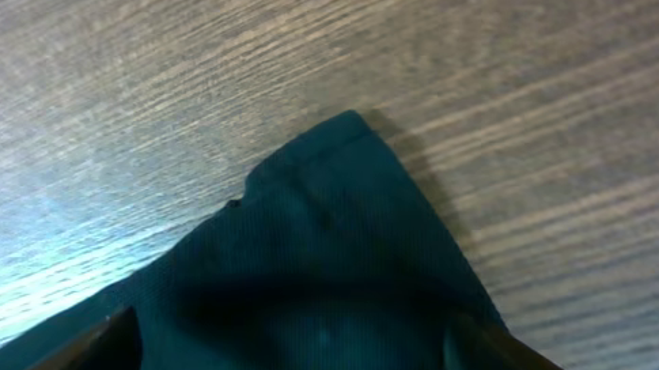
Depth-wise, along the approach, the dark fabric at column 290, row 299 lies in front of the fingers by 0.018 m.
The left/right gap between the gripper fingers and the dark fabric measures 0.003 m to the left.
